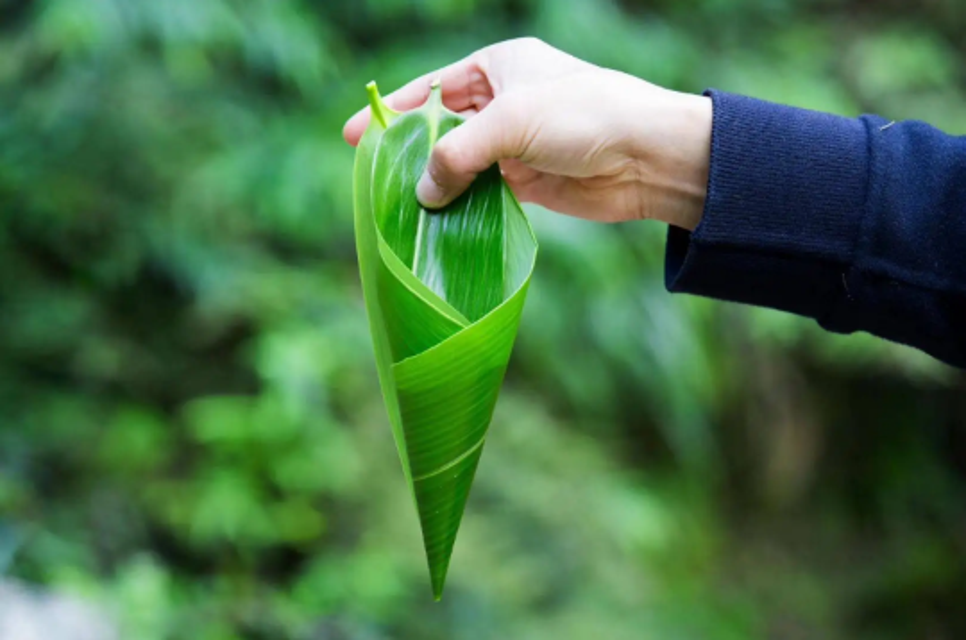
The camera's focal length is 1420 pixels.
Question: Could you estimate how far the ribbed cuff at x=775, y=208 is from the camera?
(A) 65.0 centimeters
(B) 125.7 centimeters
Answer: A

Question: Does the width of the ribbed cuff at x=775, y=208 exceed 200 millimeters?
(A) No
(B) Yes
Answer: A

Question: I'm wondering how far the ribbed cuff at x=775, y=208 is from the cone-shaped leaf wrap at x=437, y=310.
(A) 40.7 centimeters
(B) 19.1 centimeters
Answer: B

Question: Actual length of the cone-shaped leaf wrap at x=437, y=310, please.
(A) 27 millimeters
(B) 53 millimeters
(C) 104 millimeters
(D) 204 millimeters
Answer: D

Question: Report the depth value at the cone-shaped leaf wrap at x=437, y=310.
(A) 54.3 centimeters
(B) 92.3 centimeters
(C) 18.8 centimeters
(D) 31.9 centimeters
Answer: A

